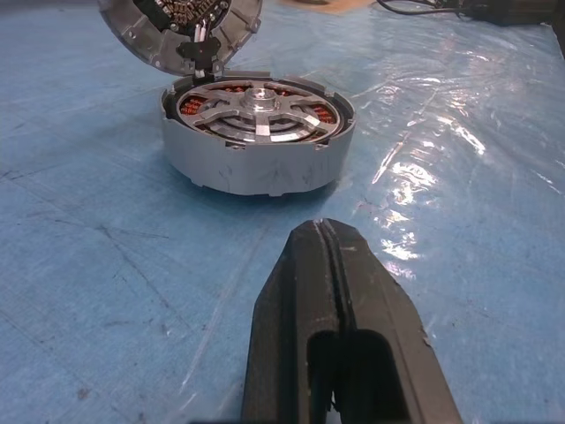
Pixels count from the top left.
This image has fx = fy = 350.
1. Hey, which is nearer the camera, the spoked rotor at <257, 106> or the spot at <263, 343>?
The spot at <263, 343> is closer to the camera.
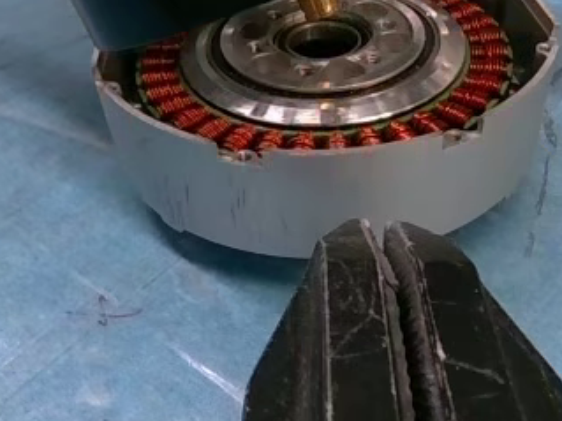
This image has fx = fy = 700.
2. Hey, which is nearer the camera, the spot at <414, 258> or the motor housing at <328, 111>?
The spot at <414, 258> is closer to the camera.
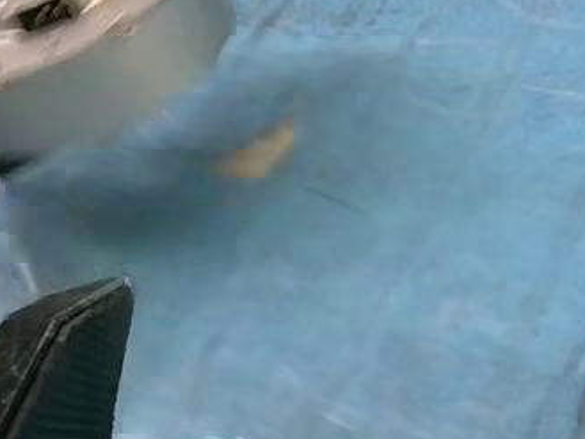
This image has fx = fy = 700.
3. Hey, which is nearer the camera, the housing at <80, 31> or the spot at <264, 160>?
The housing at <80, 31> is closer to the camera.
